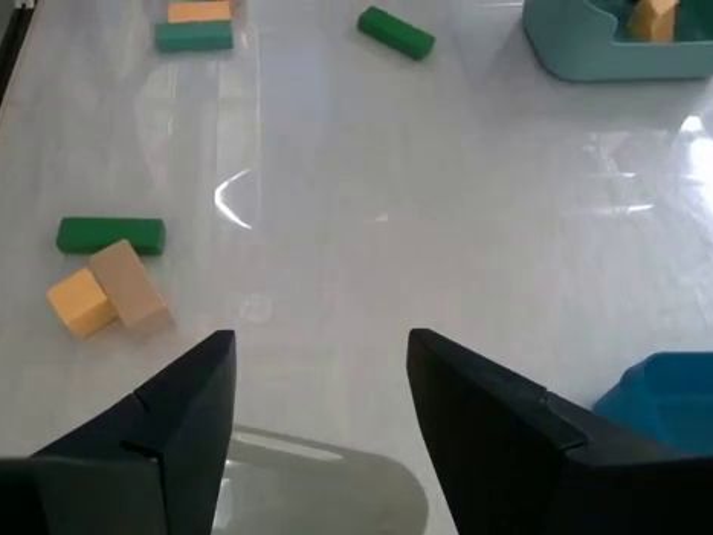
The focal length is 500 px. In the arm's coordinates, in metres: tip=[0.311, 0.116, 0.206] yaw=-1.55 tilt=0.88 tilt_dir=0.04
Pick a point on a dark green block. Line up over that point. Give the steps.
Dark green block: pixel (206, 35)
Spot straight below the gripper: (314, 481)
Gap right in the image ≈ -0.091 m
Gap up in the image ≈ 0.385 m
Image right, in the arm's axes = (cos(yaw), sin(yaw)) = (cos(-1.55), sin(-1.55)) = (0.021, -1.000)
Image up, in the arm's axes = (-sin(yaw), cos(yaw)) = (1.000, 0.021)
Move = gap right * image right + gap up * image up = -0.091 * (0.021, -1.000) + 0.385 * (1.000, 0.021) = (0.383, 0.099) m
Goal = tip + move = (0.311, 0.116) + (0.383, 0.099) = (0.694, 0.215) m
Length of the move = sqrt(0.383^2 + 0.099^2) = 0.396 m
Lined up already (within 0.02 m)? 0.396 >= 0.02, so no
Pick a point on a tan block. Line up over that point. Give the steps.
Tan block: pixel (81, 303)
Spot straight below the gripper: (314, 481)
Gap right in the image ≈ -0.145 m
Gap up in the image ≈ 0.100 m
Image right, in the arm's axes = (cos(yaw), sin(yaw)) = (cos(-1.55), sin(-1.55)) = (0.021, -1.000)
Image up, in the arm's axes = (-sin(yaw), cos(yaw)) = (1.000, 0.021)
Move = gap right * image right + gap up * image up = -0.145 * (0.021, -1.000) + 0.100 * (1.000, 0.021) = (0.097, 0.147) m
Goal = tip + move = (0.311, 0.116) + (0.097, 0.147) = (0.408, 0.263) m
Length of the move = sqrt(0.097^2 + 0.147^2) = 0.176 m
Lined up already (within 0.02 m)? 0.176 >= 0.02, so no
